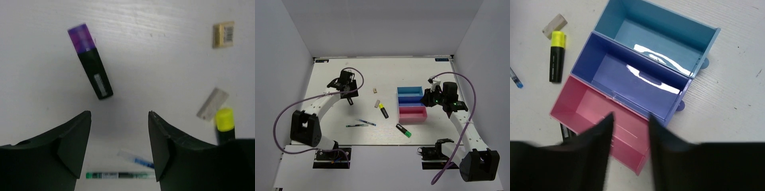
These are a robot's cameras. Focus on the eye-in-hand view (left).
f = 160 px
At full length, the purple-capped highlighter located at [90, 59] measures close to 10.3 cm.
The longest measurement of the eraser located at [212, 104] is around 5.5 cm.
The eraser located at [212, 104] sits 24.7 cm from the camera.
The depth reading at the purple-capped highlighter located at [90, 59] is 20.9 cm.
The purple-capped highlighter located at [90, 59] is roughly 2.6 cm across.
